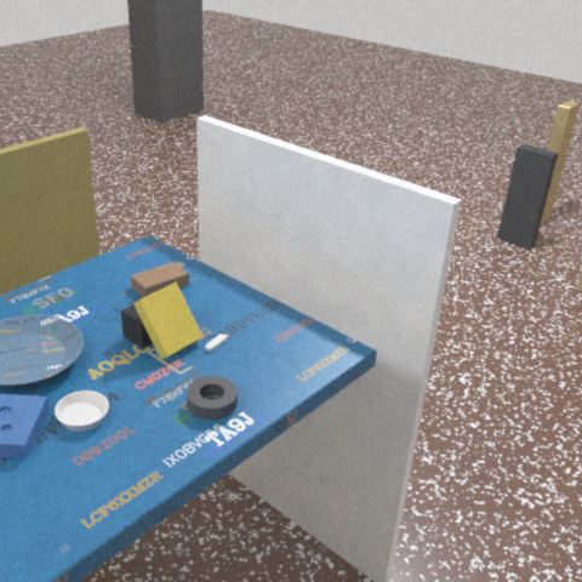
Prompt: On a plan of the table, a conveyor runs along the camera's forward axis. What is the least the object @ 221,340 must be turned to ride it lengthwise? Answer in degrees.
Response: 32

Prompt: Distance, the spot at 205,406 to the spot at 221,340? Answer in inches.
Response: 6.3

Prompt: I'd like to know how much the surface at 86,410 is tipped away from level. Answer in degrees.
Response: 0

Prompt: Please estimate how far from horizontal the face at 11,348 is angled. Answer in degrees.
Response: 0

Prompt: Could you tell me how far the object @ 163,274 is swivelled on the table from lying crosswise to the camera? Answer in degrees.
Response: 40

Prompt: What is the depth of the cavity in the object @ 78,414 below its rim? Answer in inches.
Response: 0.4

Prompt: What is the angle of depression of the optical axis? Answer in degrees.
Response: 31

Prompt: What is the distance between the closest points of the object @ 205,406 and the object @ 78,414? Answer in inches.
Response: 3.8

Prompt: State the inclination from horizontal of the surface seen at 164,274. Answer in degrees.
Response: 2

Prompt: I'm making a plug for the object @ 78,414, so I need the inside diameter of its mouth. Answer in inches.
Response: 2.4

